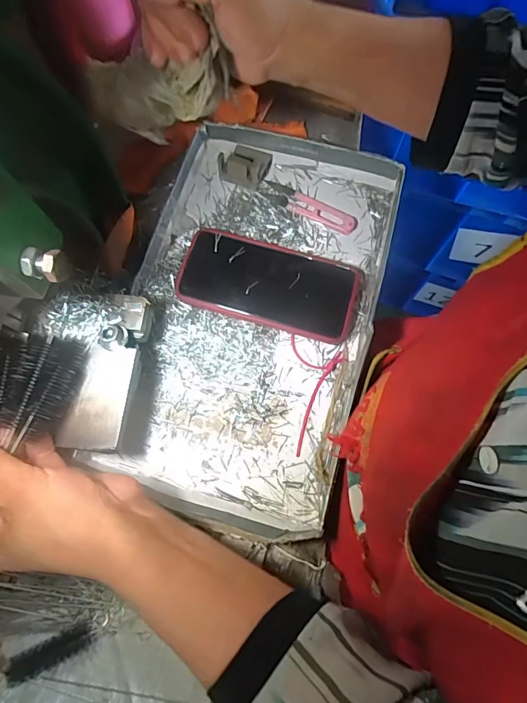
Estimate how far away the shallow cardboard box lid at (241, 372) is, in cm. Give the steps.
Endpoints: (296, 137), (198, 523)
True size ≈ 36.4 cm
Apparent size = sqrt((296 - 198)^2 + (523 - 137)^2) = 398 px
Focal length ≈ 410 px
Distance from the camera = focal length * true size / apparent size = 410 * 36.4 / 398 = 37.5 cm
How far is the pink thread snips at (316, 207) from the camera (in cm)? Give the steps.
Endpoints: (265, 188), (355, 229)
True size ≈ 9.9 cm
Apparent size = sqrt((355 - 265)^2 + (229 - 188)^2) = 99 px
Distance from the camera = focal length * true size / apparent size = 410 * 9.9 / 99 = 41.0 cm
